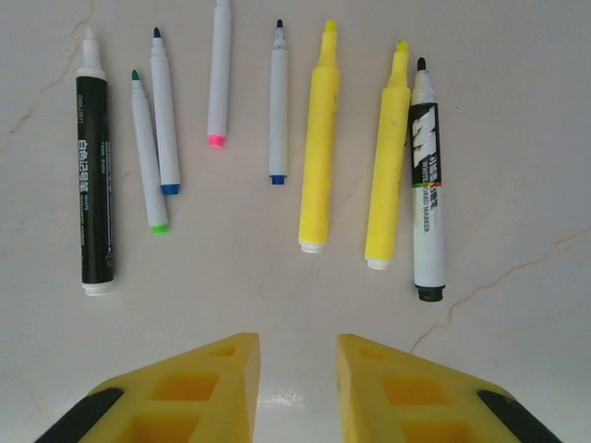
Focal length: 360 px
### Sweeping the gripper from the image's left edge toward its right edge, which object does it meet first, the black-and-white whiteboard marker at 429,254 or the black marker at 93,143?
The black marker.

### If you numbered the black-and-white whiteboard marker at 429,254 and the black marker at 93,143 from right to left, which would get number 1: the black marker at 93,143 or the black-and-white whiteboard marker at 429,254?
The black-and-white whiteboard marker.

